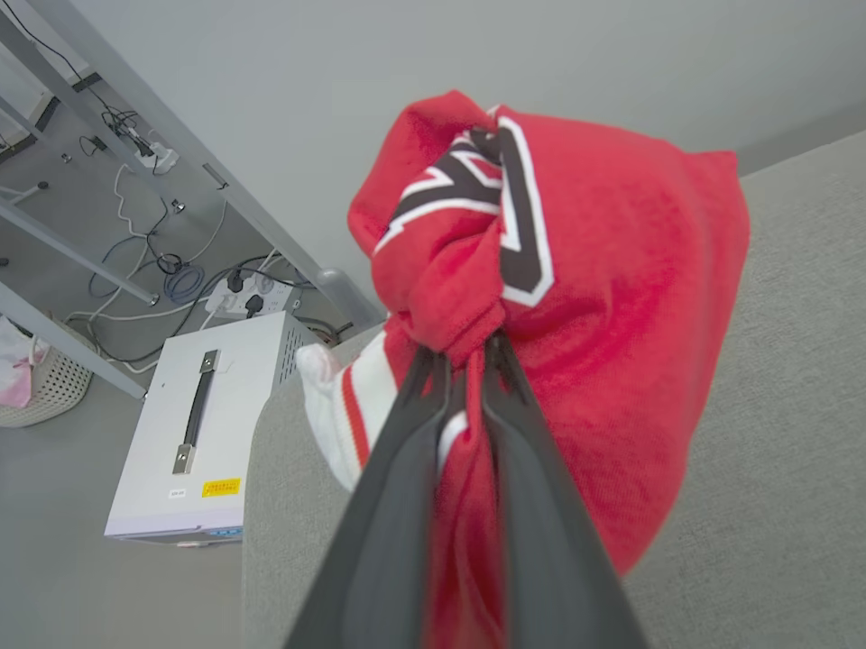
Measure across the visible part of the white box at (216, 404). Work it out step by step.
Real size ≈ 35.3 cm
Endpoints: (161, 540), (252, 318)
Size in pixels = √((252 − 161)² + (540 − 318)²) = 240 px
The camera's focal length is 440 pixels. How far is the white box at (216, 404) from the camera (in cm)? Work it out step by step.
Depth = focal length × real size ÷ size in pixels = 440 × 35.3 ÷ 240 = 64.7 cm
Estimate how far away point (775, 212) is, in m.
0.345
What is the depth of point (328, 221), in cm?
56.5
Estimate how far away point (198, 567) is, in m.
0.738
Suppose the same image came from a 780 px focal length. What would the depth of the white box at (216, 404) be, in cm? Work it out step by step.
Depth = focal length × real size ÷ size in pixels = 780 × 35.3 ÷ 240 = 114.7 cm
